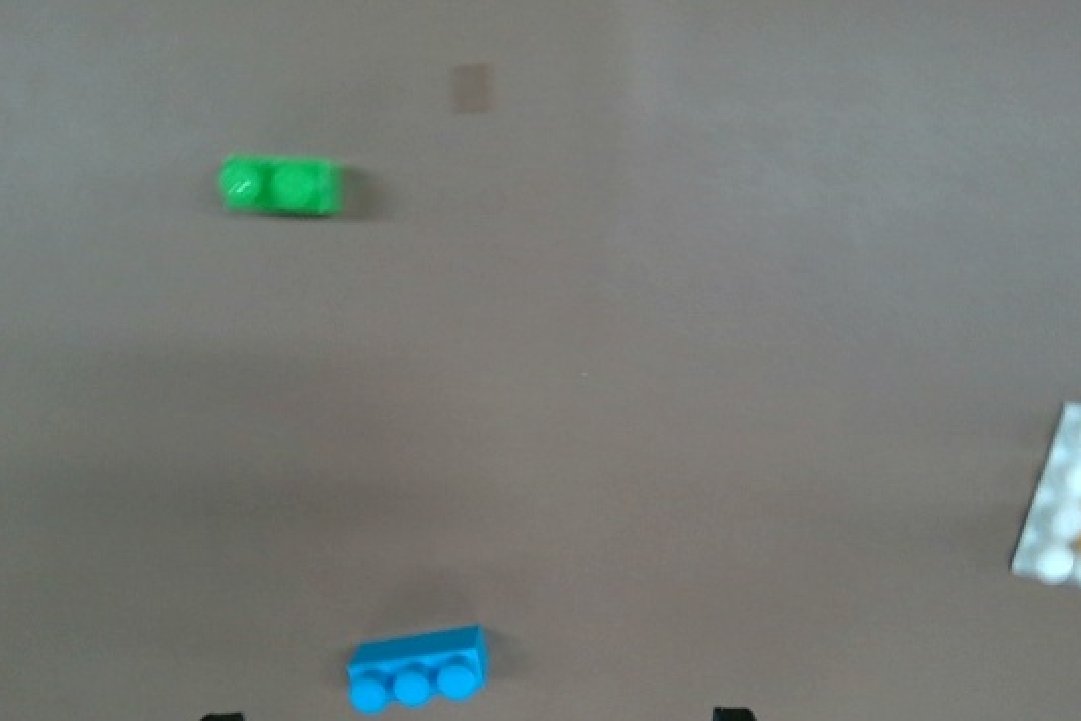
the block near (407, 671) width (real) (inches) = 2.0
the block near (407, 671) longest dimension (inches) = 3.8
